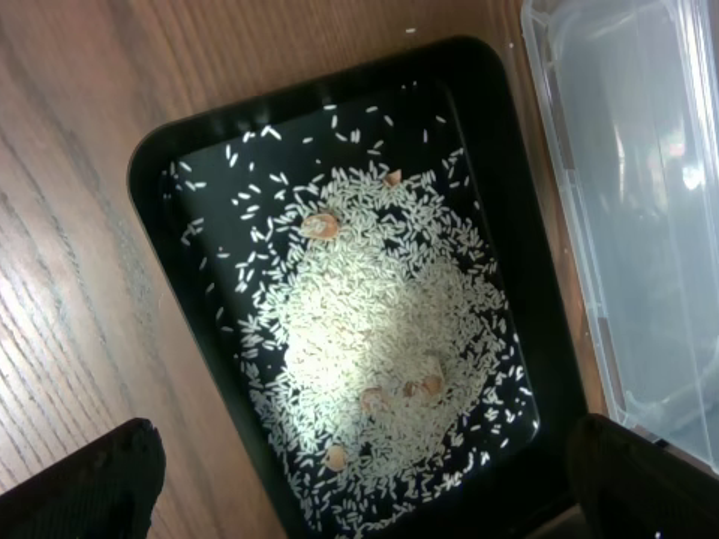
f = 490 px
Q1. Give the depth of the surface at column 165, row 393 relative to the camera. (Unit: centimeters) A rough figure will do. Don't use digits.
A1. twenty-five centimetres

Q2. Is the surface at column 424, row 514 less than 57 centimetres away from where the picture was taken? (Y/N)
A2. Y

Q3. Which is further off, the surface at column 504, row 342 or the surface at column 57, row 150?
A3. the surface at column 504, row 342

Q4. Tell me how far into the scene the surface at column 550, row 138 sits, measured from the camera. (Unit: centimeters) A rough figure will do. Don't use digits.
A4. thirty centimetres

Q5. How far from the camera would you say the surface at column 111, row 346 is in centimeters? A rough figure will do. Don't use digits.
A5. twenty-four centimetres

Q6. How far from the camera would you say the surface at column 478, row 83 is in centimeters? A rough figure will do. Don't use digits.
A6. twenty-six centimetres

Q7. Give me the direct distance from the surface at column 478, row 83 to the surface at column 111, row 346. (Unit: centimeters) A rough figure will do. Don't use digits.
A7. twenty-three centimetres

